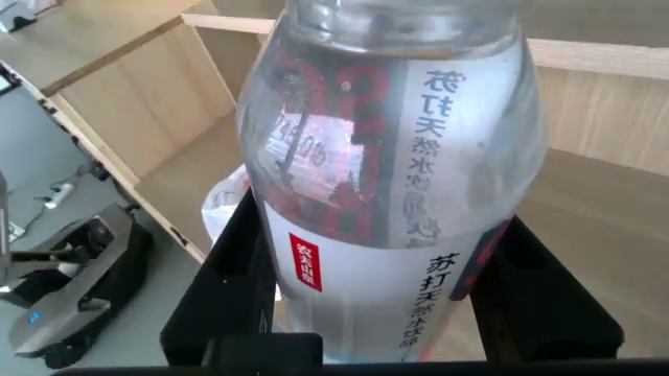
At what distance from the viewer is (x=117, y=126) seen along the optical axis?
0.75m

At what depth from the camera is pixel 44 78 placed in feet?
2.24

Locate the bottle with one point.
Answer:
[392,166]

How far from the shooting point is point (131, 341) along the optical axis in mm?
1329

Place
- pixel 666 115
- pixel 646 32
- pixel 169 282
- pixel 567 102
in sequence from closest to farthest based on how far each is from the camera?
pixel 646 32 → pixel 666 115 → pixel 567 102 → pixel 169 282

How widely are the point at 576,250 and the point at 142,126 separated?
2.806 feet

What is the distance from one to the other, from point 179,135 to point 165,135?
3.2 cm

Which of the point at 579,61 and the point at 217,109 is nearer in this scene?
the point at 579,61

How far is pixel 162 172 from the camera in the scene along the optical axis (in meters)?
0.85

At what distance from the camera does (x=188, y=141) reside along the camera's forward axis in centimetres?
86.4

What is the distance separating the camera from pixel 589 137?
49.2 centimetres

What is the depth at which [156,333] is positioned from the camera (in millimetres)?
1342

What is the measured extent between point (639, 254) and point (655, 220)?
57 mm

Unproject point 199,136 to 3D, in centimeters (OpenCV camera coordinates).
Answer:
(-34.6, -13.2, 87.7)

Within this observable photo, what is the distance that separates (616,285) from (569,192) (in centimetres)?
14.2

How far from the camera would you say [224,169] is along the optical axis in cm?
78.3

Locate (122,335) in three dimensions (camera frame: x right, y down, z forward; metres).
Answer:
(-0.834, 0.590, 1.340)

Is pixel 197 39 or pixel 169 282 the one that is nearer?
pixel 197 39
